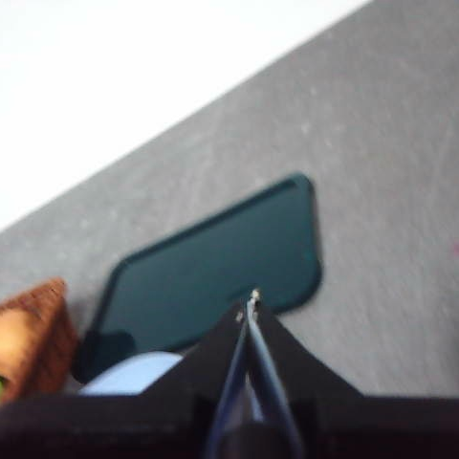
### Tell me how far into the scene the basket at (43, 368) sits, measured from the camera. Report lengths in centimeters.
38.9

### Where is the basket at (43, 368) left-right relative to the gripper fingers, and how far, in centimeters? Use signs: + is right.
-18.3

### To aim at the basket at (43, 368), must I shift up or down in what my camera sees?
down

